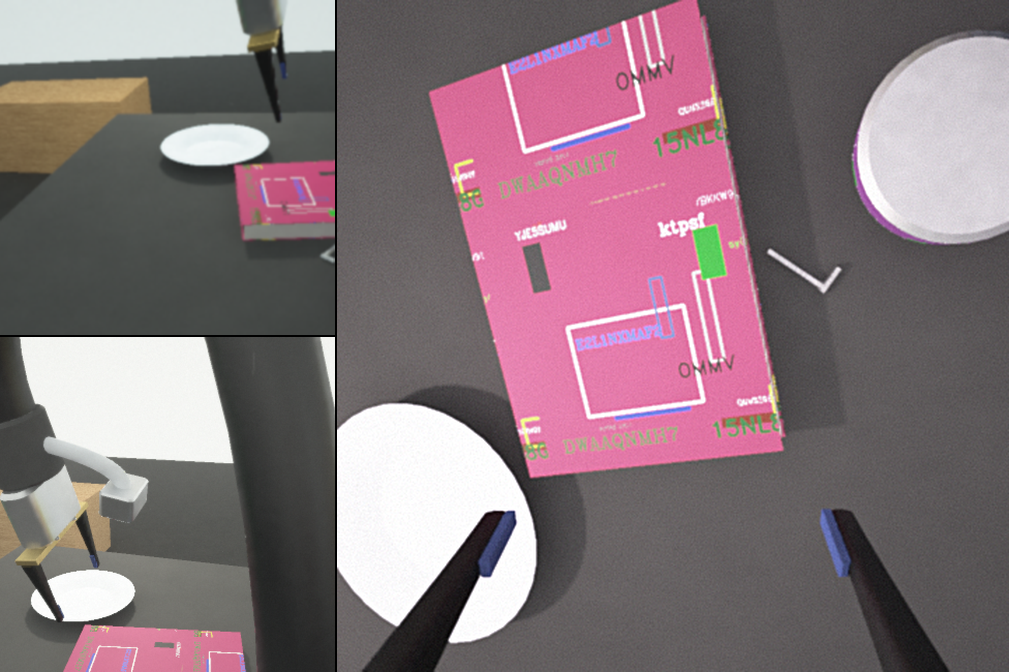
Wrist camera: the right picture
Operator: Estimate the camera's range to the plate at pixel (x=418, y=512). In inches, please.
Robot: The plate at pixel (x=418, y=512) sits about 13.9 in away.
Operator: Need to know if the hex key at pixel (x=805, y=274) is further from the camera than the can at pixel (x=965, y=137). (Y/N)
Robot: Y
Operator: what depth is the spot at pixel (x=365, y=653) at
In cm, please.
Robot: Roughly 39.9 cm.
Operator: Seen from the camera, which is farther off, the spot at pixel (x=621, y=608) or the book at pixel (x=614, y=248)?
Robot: That would be the spot at pixel (x=621, y=608).
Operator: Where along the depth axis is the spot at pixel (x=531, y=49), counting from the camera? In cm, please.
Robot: The camera is 27.5 cm from the spot at pixel (x=531, y=49).
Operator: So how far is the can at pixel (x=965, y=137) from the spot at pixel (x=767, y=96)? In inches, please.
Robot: roughly 3.9 in
